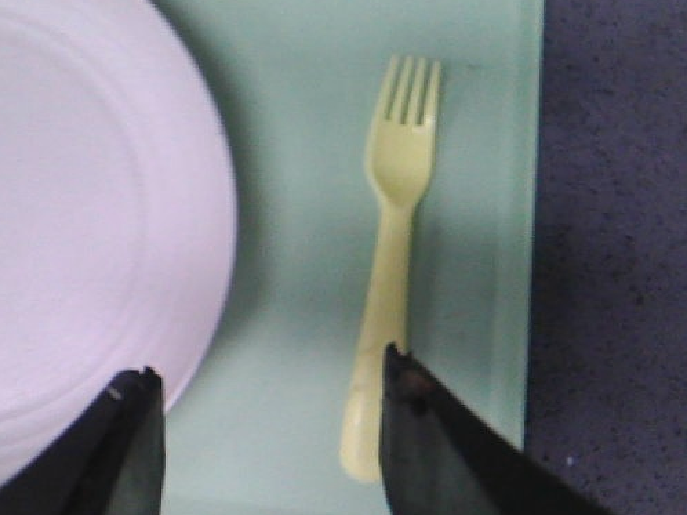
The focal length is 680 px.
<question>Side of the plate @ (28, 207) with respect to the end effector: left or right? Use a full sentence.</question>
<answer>For alignment with the plate @ (28, 207), the direction of travel is left.</answer>
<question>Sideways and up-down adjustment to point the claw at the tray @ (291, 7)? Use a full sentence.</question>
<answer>The planar move that aligns the end effector with the tray @ (291, 7) is 0.4 inches right and 2.3 inches up.</answer>
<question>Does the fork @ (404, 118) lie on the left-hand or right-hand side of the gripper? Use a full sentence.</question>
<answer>With the gripper as reference, the fork @ (404, 118) sits to the right.</answer>
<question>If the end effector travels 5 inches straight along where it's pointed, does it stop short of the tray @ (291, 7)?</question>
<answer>yes</answer>
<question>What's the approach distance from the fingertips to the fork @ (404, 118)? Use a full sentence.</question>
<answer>For the fingertips to be even with the fork @ (404, 118), the arm must advance 6.4 inches.</answer>
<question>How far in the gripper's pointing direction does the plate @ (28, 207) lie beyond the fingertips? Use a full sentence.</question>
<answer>The forward offset of the plate @ (28, 207) from the gripper's fingertips along the gripper's pointing direction is 6.0 inches.</answer>
